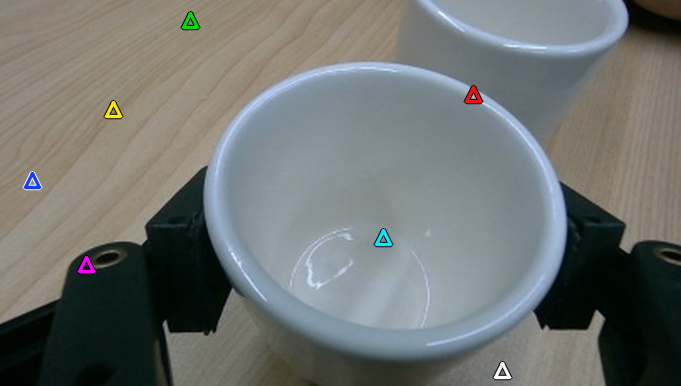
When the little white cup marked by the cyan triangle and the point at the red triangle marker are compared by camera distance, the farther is the little white cup marked by the cyan triangle.
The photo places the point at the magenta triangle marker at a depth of 0.066 m.
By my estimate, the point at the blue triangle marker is 0.144 m from the camera.
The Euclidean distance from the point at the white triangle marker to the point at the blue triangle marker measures 0.185 m.
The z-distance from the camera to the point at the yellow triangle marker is 0.168 m.
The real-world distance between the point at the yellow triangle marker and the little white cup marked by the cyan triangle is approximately 0.141 m.
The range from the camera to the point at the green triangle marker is 0.212 m.
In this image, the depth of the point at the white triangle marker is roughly 0.112 m.
